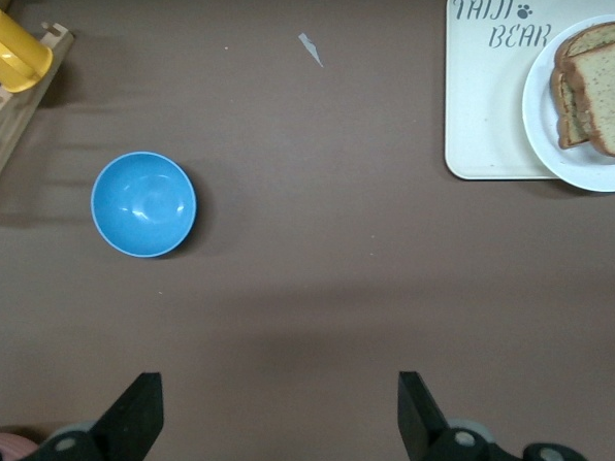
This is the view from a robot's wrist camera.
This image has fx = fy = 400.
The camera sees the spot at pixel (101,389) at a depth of 56.9 cm.
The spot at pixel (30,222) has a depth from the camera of 55.7 cm.
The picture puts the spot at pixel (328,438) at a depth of 56.7 cm.
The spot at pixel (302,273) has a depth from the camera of 55.6 cm.
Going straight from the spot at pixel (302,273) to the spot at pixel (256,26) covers 34.4 cm.
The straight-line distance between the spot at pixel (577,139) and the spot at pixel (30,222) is 75.2 cm.
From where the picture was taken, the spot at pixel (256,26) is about 53.9 cm away.
